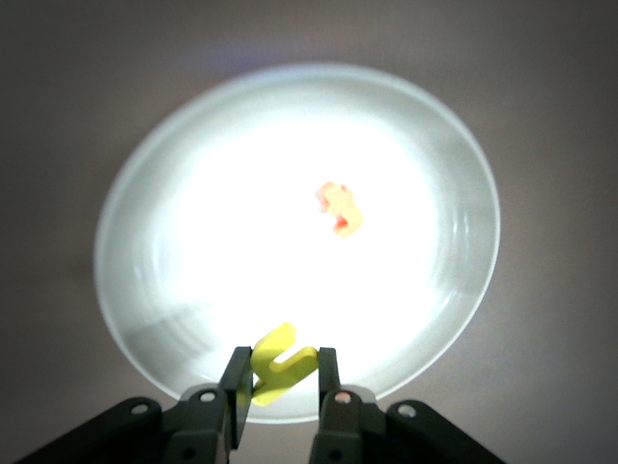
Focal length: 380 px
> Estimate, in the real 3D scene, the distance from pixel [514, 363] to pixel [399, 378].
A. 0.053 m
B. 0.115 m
B
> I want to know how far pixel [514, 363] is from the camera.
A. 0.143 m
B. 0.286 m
B
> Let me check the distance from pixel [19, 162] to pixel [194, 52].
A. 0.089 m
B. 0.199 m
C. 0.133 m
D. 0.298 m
A
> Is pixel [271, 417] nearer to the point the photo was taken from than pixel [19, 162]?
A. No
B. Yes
A
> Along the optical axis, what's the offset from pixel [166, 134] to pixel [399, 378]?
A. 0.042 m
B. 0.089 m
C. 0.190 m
B
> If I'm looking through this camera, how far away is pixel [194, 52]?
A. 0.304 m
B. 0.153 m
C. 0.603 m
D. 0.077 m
B
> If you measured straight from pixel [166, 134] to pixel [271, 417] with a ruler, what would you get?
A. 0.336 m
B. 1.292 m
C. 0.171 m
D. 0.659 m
C
